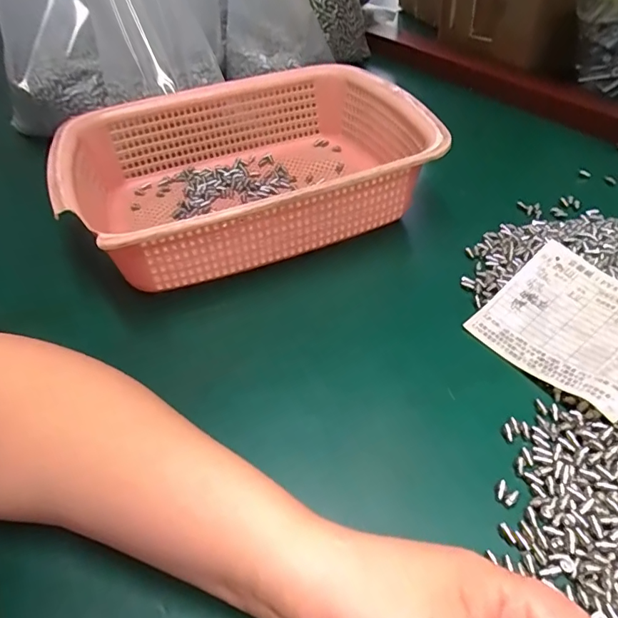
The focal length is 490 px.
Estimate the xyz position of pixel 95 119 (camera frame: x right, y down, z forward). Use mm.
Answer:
(-199, -176, 459)

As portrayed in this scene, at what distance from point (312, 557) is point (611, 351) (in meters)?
0.219

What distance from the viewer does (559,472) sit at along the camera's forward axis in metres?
0.259

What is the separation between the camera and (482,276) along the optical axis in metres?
0.369

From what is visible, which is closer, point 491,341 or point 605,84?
point 491,341

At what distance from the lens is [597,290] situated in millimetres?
322

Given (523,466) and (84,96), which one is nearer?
(523,466)

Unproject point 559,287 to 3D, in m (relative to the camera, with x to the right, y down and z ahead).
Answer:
(0.168, -0.014, 0.330)

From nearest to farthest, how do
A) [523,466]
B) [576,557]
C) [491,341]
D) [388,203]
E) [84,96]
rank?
[576,557] < [523,466] < [491,341] < [388,203] < [84,96]

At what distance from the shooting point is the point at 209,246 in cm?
35.0

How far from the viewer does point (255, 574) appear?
0.190 m

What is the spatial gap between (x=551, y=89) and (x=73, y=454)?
0.572m

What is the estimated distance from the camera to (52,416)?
0.239 meters

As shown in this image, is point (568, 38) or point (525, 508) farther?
point (568, 38)

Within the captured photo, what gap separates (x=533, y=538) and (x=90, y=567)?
0.219m

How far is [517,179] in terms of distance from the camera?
2.007 feet

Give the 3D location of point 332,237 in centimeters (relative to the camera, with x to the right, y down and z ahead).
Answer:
(1.9, -5.7, 39.1)

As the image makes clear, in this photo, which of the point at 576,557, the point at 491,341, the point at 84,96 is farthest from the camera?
the point at 84,96

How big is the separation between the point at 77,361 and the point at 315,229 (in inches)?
7.54

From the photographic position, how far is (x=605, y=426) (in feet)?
0.882

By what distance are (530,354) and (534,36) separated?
426 millimetres

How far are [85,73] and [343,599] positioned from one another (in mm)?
624

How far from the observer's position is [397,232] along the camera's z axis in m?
0.426
